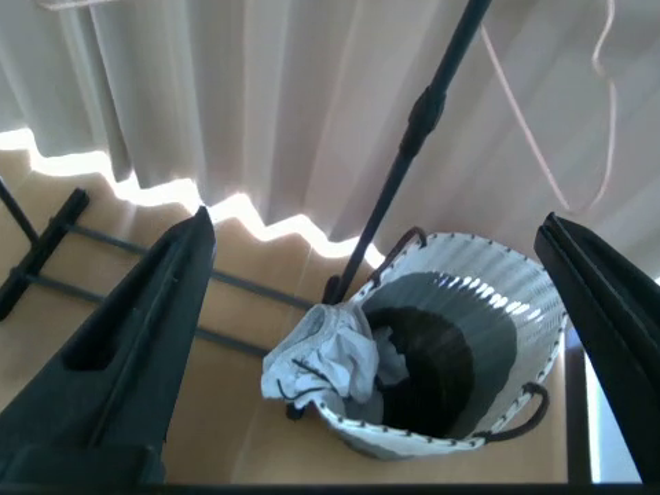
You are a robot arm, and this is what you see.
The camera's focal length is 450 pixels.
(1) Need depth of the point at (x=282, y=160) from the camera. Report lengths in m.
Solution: Its depth is about 1.080 metres.
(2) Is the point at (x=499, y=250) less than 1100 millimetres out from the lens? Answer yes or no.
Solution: yes
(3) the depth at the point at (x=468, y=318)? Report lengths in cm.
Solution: Maybe 101.4 centimetres.
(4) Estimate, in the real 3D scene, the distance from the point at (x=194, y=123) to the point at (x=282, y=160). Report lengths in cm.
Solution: They're about 21.3 centimetres apart.
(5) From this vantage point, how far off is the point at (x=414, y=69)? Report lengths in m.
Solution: It's roughly 0.806 metres from the lens.
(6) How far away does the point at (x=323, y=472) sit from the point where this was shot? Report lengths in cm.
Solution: Around 99.7 centimetres.
